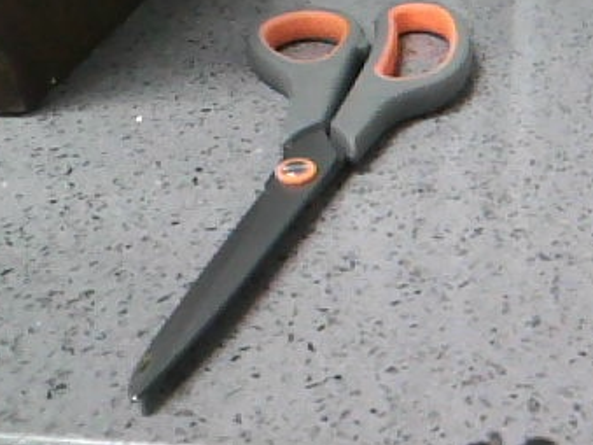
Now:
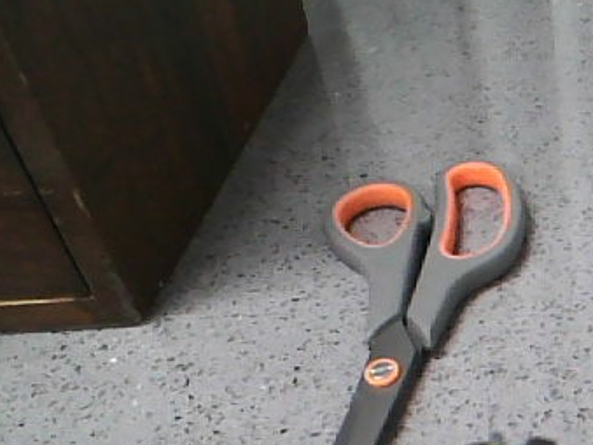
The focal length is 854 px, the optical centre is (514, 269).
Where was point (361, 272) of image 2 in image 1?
[283, 91]
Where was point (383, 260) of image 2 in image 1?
[311, 75]
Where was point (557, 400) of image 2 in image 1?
[490, 220]
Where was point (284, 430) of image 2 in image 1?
[175, 222]
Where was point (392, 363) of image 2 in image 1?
[308, 163]
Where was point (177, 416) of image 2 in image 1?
[52, 200]
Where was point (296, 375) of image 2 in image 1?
[197, 175]
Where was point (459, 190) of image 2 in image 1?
[402, 31]
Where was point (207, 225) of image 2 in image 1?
[115, 36]
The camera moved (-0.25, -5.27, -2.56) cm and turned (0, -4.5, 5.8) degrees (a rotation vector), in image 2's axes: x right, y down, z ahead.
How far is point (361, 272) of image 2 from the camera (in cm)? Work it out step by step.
Same point in image 1: (283, 91)
Lens distortion: small
With the camera's turn undone = (283, 91) rotated by (0, 4.5, -5.8) degrees = (337, 115)
Parallax in y = 115 − 272 = -157 px
Pixels from centre = 115 − 269 = -154 px
Depth = (focal length × move down − pixels from centre × move ahead) / parallax = (854 × (-5.27) − (-154) × (-2.56)) / (-157) = (-4500.58 − 394.24) / (-157) = -4894.82 / (-157) = 31.2 cm
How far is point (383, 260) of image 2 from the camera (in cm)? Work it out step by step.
Same point in image 1: (311, 75)
Lens distortion: small
With the camera's turn undone = (311, 75) rotated by (0, 4.5, -5.8) degrees = (362, 96)
Parallax in y = 96 − 260 = -164 px
Pixels from centre = 96 − 269 = -173 px
Depth = (focal length × move down − pixels from centre × move ahead) / parallax = (854 × (-5.27) − (-173) × (-2.56)) / (-164) = (-4500.58 − 442.88) / (-164) = -4943.46 / (-164) = 30.1 cm
